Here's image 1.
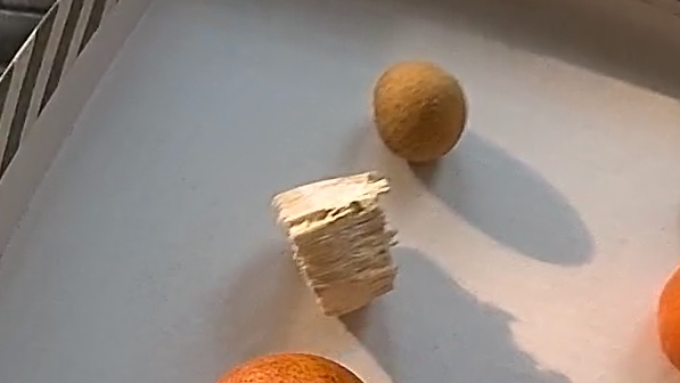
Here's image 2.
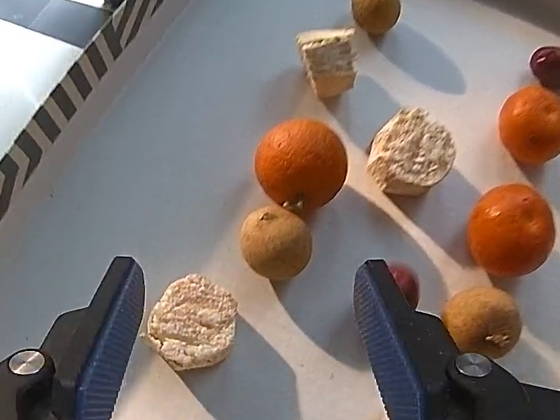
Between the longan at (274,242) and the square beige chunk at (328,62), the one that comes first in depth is the longan.
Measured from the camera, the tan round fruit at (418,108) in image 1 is 15.6 cm away.
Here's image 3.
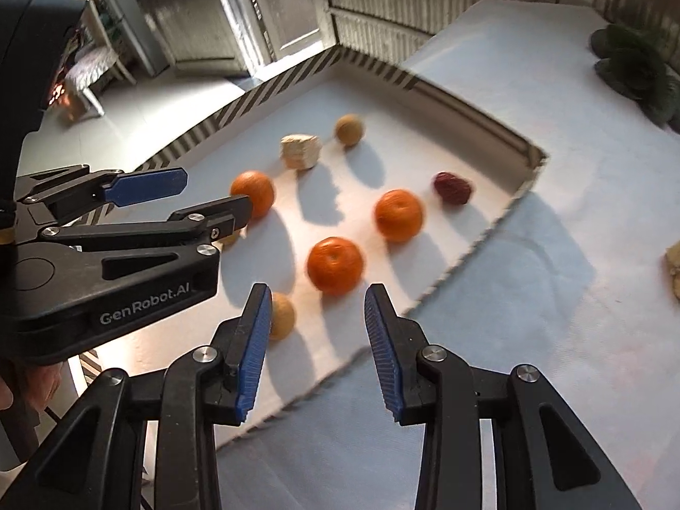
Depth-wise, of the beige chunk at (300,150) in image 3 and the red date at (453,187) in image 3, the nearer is the red date.
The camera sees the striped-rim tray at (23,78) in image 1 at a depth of 14.8 cm.
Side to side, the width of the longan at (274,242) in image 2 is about 2.5 cm.
